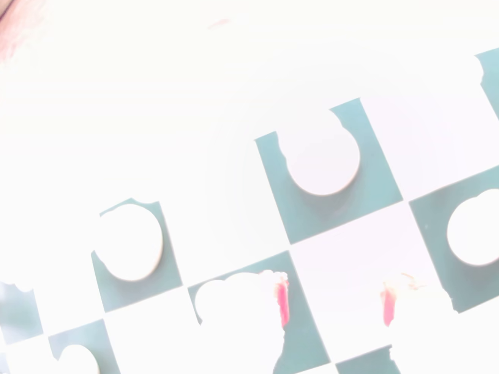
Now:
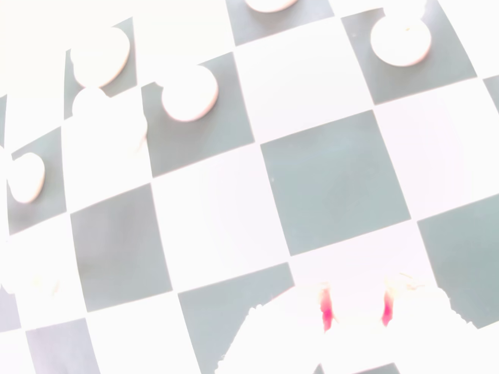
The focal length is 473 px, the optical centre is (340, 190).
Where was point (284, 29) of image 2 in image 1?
[345, 220]
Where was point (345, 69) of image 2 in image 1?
[420, 274]
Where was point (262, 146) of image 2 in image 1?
[339, 366]
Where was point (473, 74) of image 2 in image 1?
out of view
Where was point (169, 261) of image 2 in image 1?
out of view
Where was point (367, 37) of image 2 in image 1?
[441, 229]
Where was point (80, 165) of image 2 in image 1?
[139, 368]
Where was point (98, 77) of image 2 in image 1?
[135, 273]
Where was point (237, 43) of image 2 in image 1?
[292, 239]
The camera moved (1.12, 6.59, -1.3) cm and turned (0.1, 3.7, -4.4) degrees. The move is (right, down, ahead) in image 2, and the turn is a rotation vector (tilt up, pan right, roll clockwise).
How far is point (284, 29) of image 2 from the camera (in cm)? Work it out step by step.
Same point in image 1: (345, 220)
Lens distortion: too large to triangulate
Depth: about 15.5 cm
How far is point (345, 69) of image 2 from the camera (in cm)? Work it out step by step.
Same point in image 1: (420, 274)
Lens distortion: too large to triangulate
Depth: about 14.9 cm
